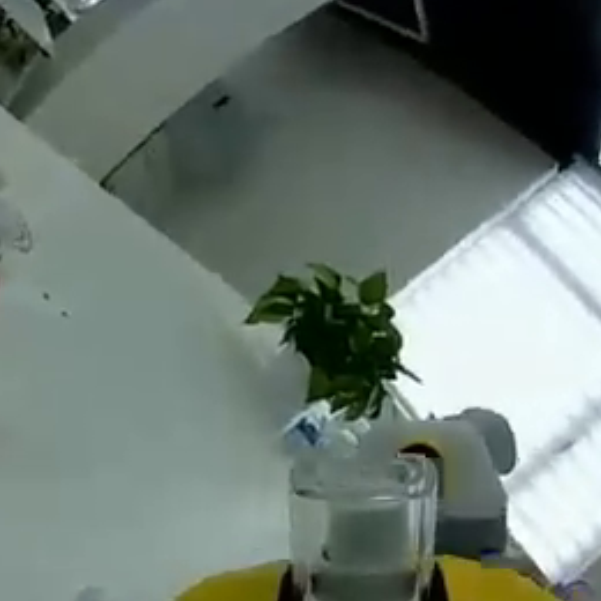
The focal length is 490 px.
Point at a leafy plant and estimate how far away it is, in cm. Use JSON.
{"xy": [336, 320], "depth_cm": 102.0}
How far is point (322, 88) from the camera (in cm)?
312.3
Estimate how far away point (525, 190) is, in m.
2.654
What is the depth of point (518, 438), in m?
2.349
